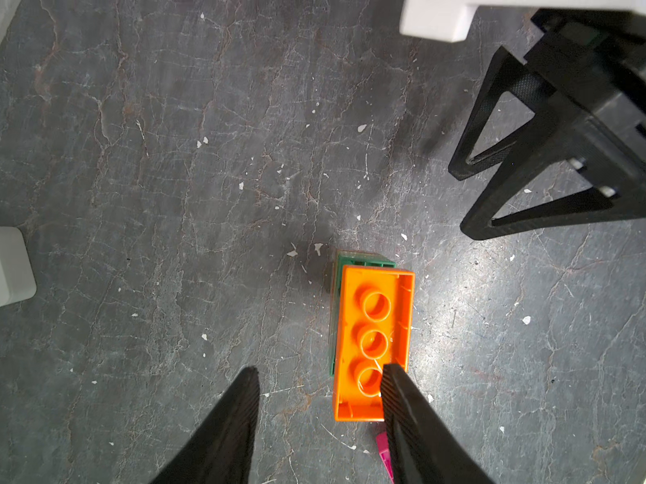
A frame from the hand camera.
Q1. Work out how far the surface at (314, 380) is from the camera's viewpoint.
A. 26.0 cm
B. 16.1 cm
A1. A.

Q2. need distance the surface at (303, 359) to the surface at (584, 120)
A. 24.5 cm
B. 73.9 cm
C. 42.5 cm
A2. A.

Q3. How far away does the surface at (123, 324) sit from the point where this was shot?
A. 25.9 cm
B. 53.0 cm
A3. A.

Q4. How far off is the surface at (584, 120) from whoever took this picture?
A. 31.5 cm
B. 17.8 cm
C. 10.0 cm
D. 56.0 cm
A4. C.

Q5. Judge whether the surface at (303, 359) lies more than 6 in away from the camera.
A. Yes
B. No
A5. A.

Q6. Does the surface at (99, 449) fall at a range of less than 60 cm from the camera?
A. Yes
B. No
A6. A.

